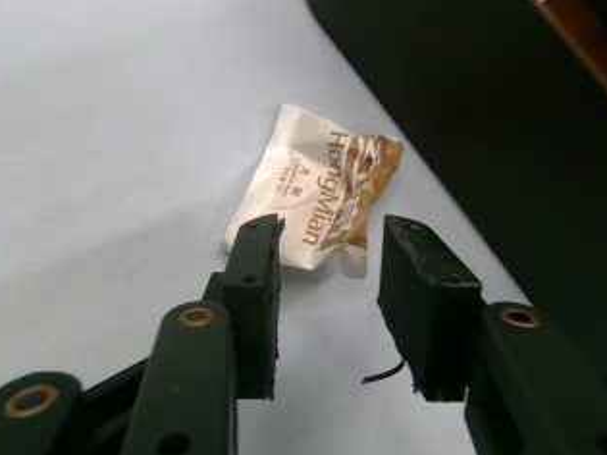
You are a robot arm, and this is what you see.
Quick one: depth of the spot at (528, 64)? Use cm. -> 10.2 cm.
does the spot at (70, 26) sit closer to the lens than the spot at (4, 278) does
Yes or no? -> No.
What's the depth of the spot at (112, 126) in this frame? Use cm. -> 12.8 cm.
Along the viewing direction, how far away is the spot at (517, 199)? Use cm. -> 12.6 cm.
Give me the range from the camera to the spot at (343, 186). Use cm. -> 12.7 cm.
Does the spot at (166, 243) fall at a range of less than 22 cm from the camera? Yes or no? -> Yes.
